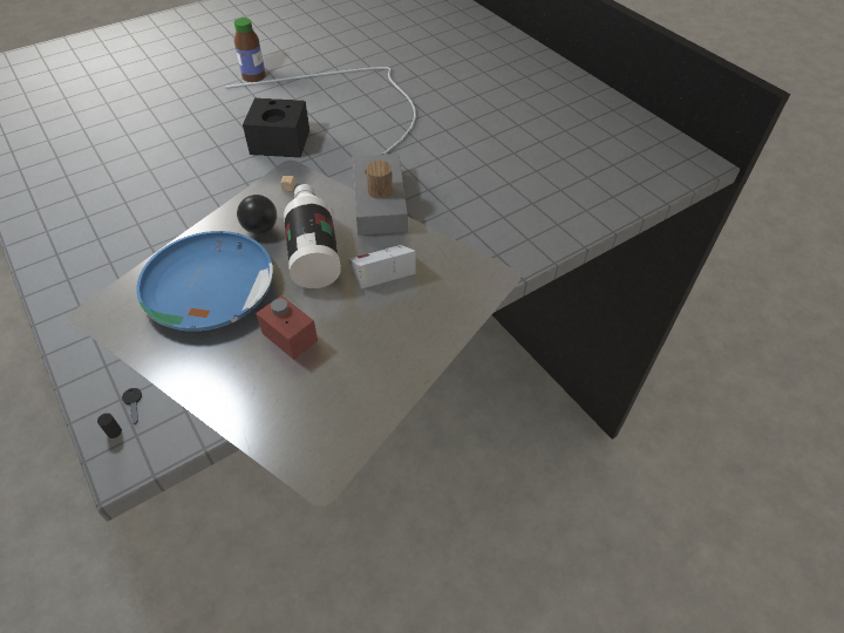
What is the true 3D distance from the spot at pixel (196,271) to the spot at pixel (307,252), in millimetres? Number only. 177
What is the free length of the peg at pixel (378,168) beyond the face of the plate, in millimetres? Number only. 41
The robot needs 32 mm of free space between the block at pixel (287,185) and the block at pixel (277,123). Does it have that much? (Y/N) Y
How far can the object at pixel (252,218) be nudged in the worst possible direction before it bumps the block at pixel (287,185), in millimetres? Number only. 62
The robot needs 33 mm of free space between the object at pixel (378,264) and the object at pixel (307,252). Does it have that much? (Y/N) N
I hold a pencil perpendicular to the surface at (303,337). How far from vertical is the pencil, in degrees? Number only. 89
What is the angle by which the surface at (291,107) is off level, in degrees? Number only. 2
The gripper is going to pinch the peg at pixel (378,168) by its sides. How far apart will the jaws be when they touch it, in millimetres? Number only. 37
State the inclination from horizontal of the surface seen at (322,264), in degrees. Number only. 90
